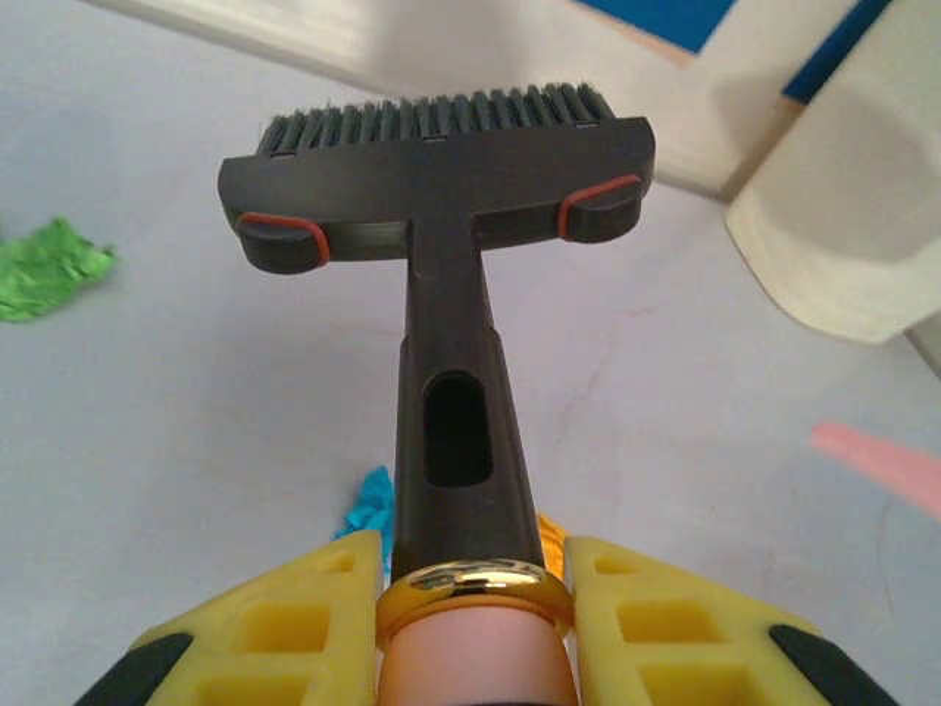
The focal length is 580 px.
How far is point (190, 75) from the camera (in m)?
0.44
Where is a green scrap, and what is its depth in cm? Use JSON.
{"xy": [47, 265], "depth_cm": 28.3}
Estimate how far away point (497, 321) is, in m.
0.41
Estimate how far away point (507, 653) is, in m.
0.07
